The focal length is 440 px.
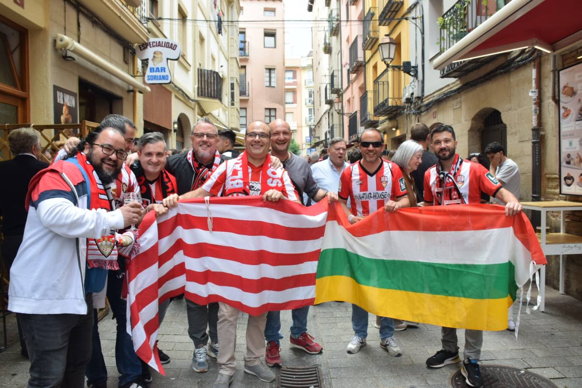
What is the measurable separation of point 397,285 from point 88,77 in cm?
743

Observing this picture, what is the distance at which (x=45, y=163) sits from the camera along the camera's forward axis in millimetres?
4168

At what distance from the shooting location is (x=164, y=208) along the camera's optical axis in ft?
11.6

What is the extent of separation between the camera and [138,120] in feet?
35.3

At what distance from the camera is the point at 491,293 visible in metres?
3.48

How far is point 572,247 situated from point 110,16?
8.54 meters

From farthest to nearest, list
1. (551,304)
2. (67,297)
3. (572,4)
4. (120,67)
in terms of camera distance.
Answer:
(120,67), (551,304), (572,4), (67,297)

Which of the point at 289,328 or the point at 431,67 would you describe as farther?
the point at 431,67

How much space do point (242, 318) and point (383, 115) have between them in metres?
12.0

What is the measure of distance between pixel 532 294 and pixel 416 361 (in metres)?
2.98

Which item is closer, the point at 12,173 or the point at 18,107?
the point at 12,173

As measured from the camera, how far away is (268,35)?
150ft

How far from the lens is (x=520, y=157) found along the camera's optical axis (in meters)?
7.13

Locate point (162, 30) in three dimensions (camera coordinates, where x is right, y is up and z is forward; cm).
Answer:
(-372, 471, 1259)

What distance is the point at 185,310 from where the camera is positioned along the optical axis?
556 centimetres

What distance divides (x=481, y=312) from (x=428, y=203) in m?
1.17

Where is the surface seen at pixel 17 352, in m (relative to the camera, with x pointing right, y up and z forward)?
(-2.60, -1.51, 4.15)

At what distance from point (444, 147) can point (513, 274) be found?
1.20 m

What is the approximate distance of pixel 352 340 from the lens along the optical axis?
167 inches

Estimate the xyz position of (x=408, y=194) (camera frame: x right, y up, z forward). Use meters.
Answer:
(1.20, -0.01, 4.48)

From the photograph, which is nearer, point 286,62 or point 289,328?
point 289,328

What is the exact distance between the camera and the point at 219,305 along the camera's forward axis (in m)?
3.74

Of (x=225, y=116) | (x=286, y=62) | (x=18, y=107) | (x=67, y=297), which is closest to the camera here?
(x=67, y=297)
